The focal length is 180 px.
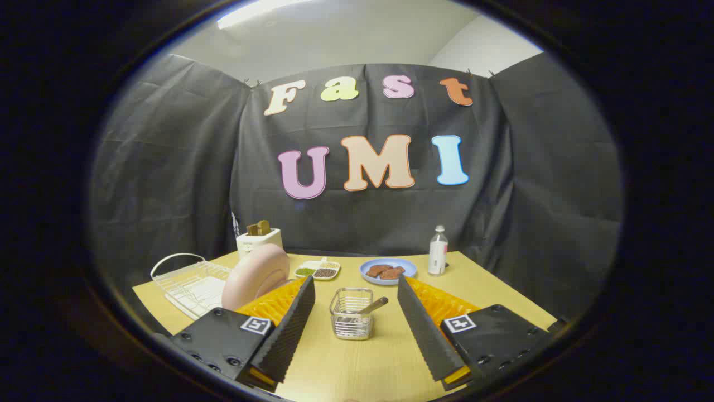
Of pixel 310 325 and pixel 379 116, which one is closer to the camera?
pixel 310 325

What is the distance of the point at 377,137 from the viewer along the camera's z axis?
2.956ft

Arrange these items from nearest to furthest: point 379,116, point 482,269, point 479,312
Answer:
point 479,312, point 482,269, point 379,116

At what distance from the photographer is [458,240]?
0.83 meters

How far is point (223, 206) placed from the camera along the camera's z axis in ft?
2.78

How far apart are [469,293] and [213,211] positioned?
1.23 metres

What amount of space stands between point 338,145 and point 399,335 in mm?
964

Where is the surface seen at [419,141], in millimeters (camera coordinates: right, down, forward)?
(299, -404, 874)

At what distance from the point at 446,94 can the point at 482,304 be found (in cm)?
121.0

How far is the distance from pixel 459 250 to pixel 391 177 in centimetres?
56.7

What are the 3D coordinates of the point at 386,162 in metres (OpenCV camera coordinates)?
(0.125, -0.268, 0.904)

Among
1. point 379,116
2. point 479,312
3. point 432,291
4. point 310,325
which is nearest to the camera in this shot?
point 479,312

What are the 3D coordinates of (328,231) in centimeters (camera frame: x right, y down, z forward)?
(-18.2, 14.3, 96.7)

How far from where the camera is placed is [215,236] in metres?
0.76

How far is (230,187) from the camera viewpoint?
0.90 meters

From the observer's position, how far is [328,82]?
2.971 feet

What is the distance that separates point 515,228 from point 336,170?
3.479 feet

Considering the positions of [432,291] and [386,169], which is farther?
[386,169]

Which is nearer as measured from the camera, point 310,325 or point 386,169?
point 310,325

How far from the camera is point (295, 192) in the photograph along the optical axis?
96.1 centimetres

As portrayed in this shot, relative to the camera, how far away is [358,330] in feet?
0.85

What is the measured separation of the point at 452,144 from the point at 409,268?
0.75 metres

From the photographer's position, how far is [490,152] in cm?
75.6
